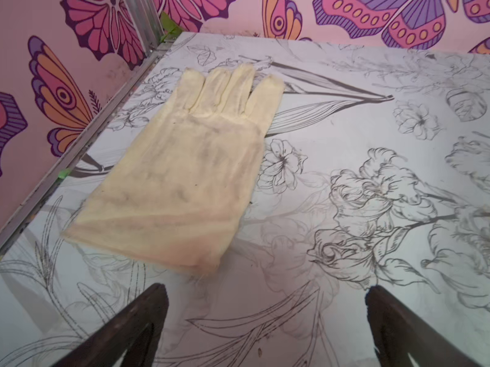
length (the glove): 9.5 inches
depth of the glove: 7.8 inches
